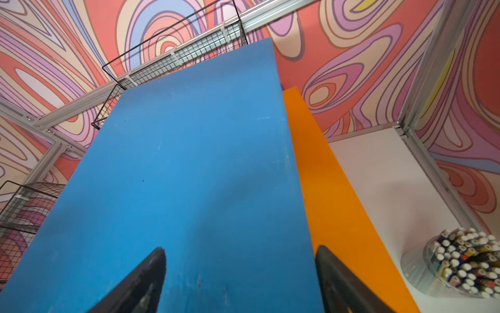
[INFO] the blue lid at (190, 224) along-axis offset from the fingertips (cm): 3
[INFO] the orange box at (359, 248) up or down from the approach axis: down
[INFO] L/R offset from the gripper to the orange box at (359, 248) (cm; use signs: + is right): 12
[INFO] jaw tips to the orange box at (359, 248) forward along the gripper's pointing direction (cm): 6
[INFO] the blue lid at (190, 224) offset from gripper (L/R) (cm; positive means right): -4
